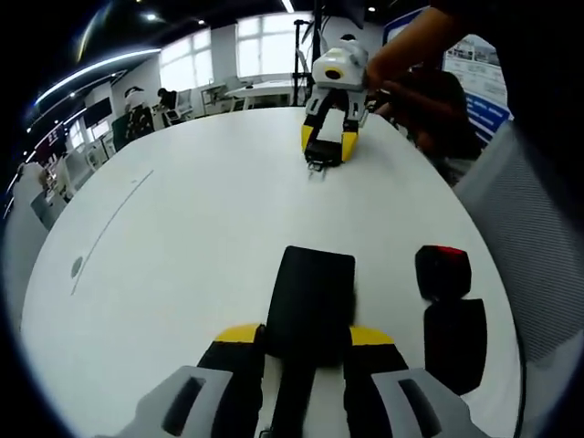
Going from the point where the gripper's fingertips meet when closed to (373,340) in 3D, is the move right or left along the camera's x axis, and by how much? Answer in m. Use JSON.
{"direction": "right", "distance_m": 0.032}

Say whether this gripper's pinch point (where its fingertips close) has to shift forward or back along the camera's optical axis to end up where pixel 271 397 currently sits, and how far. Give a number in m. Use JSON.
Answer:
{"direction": "back", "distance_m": 0.028}

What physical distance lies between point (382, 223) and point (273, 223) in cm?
11.4

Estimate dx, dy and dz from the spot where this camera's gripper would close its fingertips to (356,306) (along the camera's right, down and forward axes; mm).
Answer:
(38, -3, 18)

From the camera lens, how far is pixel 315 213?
7.88 inches

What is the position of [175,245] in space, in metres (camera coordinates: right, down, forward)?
(-0.130, 0.014, 0.171)

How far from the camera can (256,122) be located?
0.44 meters

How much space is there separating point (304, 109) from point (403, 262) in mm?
566

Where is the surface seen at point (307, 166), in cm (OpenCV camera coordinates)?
(1.0, -9.2, 26.1)

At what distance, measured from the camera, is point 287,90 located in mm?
1377

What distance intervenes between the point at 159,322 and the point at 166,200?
0.581 ft

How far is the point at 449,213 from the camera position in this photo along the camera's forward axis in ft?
0.67

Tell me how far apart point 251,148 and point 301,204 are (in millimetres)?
187

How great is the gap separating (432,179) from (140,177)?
21.81 inches

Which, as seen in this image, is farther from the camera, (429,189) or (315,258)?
(429,189)

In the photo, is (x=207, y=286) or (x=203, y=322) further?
(x=207, y=286)

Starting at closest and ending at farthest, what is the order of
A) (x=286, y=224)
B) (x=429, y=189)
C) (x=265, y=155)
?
1. (x=286, y=224)
2. (x=429, y=189)
3. (x=265, y=155)

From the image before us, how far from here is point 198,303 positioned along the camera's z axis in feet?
0.43

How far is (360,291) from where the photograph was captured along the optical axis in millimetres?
141

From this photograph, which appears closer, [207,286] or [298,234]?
[207,286]

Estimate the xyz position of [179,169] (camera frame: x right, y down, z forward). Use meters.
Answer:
(-0.218, -0.113, 0.284)

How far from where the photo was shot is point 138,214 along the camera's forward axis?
0.677 ft

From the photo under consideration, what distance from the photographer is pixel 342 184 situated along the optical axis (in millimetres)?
235

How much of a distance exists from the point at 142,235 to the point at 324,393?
249 millimetres

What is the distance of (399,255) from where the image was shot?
163 mm

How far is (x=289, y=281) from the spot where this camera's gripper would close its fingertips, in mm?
31

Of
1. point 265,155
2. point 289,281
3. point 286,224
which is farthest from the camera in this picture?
point 265,155
